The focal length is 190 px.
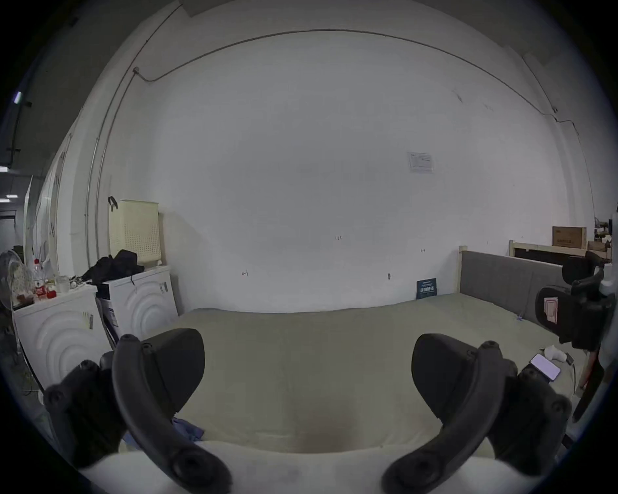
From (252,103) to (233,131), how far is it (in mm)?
279

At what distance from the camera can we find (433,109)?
1.063 m

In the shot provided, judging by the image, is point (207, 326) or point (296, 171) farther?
point (296, 171)

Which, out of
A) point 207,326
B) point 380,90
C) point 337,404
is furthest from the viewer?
point 380,90

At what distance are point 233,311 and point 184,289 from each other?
48.8 cm

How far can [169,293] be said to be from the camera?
108.3 centimetres

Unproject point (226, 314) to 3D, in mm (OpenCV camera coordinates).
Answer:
(-551, 450, 1116)

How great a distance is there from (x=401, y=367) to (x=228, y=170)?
147.5 cm

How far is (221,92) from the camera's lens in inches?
43.49

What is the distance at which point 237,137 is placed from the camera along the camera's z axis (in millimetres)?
1146

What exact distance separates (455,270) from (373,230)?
0.769 meters

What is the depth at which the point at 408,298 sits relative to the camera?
1182mm

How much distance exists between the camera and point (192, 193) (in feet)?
3.930

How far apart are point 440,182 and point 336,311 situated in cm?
121.3

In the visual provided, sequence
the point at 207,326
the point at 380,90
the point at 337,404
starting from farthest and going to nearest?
1. the point at 380,90
2. the point at 207,326
3. the point at 337,404

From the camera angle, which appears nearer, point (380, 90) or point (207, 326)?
point (207, 326)

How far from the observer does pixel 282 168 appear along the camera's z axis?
3.791ft

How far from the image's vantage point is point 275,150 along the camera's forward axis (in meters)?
1.147

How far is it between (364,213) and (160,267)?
146.7 cm

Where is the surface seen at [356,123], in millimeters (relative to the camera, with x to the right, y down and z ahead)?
(341, -888, 1114)

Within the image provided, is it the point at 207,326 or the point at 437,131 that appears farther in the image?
the point at 437,131

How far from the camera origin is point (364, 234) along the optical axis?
1.171 metres

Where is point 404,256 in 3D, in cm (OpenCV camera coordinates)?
(65.5, 6.8, 116.9)
